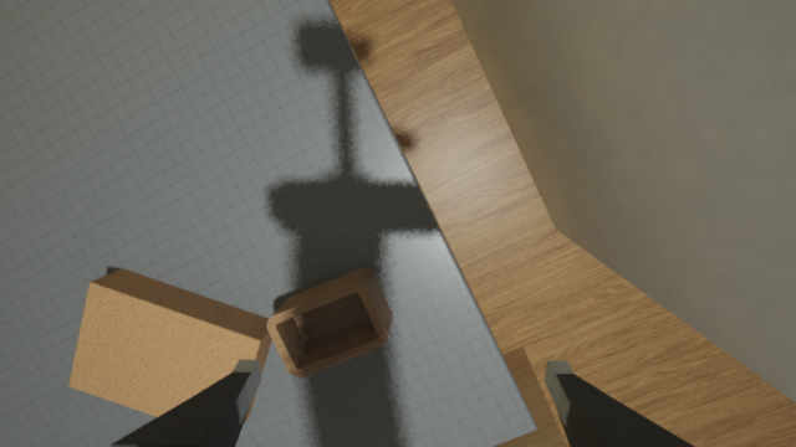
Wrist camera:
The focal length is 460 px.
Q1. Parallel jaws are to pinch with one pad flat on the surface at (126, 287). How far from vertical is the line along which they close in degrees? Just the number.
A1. 89

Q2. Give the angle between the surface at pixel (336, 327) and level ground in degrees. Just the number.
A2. 0

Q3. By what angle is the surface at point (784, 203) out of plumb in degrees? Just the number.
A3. 0

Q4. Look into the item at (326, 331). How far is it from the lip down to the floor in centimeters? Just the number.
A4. 4.3

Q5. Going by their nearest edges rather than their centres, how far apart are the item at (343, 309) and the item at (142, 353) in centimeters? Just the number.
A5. 1.3

